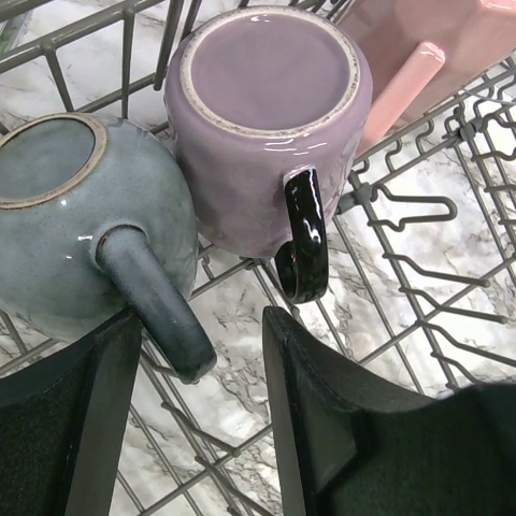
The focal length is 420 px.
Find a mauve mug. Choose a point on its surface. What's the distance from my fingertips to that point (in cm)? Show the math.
Where the fingertips would meet: at (200, 316), depth ≈ 14.9 cm
Mauve mug: at (268, 86), depth ≈ 16.2 cm
Forward = object depth - fingertip depth = 16.2 - 14.9 = 1.3 cm
Right of the fingertips ≈ 2.5 cm
Down from the fingertips ≈ -8.7 cm
Distance = √(forward² + right² + down²) = √(1.3² + 2.5² + (-8.7)²) = 9.1 cm
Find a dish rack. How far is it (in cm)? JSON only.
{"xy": [455, 323], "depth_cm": 36.5}
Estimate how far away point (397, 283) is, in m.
0.349
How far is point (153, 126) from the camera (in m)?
0.298
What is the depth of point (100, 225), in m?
0.141
